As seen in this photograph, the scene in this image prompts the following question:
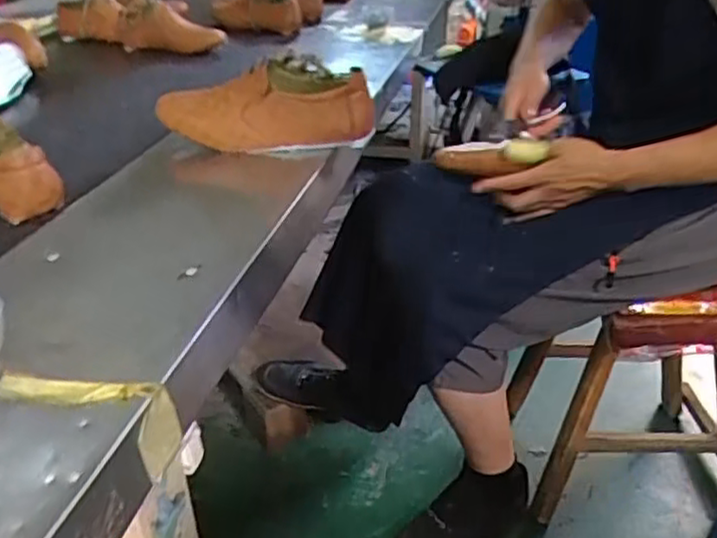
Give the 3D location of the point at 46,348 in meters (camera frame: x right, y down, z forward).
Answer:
(-0.226, 0.057, 0.502)

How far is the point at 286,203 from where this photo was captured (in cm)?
84.5

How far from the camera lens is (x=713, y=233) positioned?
36.45 inches

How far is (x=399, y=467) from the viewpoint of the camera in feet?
4.23

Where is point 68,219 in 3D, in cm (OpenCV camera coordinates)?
(-27.3, -4.7, 65.4)

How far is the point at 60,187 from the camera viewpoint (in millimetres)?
787

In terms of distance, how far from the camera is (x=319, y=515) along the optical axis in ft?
3.97

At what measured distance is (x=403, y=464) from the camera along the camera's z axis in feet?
4.25

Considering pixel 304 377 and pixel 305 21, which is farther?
pixel 305 21

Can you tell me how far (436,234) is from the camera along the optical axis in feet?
3.07

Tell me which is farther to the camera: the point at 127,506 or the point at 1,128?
the point at 1,128

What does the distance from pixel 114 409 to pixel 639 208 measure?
73.7 cm

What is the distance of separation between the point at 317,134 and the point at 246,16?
111.7 cm

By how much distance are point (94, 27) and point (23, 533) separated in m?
1.50

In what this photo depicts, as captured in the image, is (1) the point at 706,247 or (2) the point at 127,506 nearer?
(2) the point at 127,506

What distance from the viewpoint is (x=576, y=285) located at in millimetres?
908

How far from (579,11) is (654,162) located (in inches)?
21.50

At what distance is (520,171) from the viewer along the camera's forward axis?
0.93 m

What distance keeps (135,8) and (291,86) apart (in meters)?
0.91

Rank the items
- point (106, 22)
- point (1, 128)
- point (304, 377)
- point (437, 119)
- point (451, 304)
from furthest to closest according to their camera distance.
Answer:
point (437, 119) → point (106, 22) → point (304, 377) → point (451, 304) → point (1, 128)

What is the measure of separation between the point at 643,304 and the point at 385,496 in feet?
1.88

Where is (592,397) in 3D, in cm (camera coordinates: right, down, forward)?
(36.5, 20.0, 107.1)

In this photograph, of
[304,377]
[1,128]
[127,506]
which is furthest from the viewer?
[304,377]
